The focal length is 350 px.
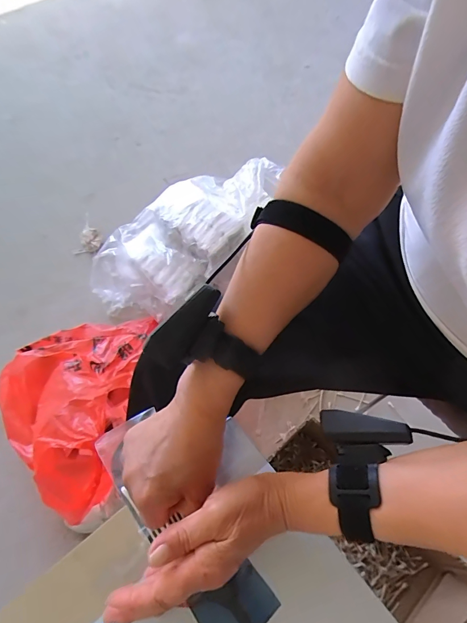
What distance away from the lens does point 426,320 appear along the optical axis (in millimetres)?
360

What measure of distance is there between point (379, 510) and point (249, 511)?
90mm

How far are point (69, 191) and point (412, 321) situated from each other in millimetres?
1184

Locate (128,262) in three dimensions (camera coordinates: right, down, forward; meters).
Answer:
(-0.240, -0.113, 0.811)

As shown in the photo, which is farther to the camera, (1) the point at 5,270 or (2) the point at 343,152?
(1) the point at 5,270

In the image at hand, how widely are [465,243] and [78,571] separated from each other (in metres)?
0.390

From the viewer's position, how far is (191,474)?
0.909 feet

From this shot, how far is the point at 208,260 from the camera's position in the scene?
2.487ft

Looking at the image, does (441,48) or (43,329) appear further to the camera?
(43,329)

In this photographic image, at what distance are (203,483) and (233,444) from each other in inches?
2.83

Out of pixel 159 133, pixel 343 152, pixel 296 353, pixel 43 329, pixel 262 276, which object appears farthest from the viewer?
pixel 159 133

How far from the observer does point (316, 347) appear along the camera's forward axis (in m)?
0.378

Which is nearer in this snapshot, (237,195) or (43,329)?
(237,195)

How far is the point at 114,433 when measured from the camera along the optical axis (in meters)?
0.362

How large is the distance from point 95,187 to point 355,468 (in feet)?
4.050

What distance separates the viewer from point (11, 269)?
1.089 m

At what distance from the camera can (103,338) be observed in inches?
32.12

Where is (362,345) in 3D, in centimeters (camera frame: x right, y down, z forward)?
(13.6, 3.5, 37.4)

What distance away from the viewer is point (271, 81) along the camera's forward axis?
1376 millimetres

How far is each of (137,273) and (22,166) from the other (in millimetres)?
795

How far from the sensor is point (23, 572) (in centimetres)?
72.5

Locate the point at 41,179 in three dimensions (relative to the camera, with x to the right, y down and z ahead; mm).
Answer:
(-636, -438, 1170)

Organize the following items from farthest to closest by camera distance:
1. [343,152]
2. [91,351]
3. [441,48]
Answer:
[91,351] → [343,152] → [441,48]
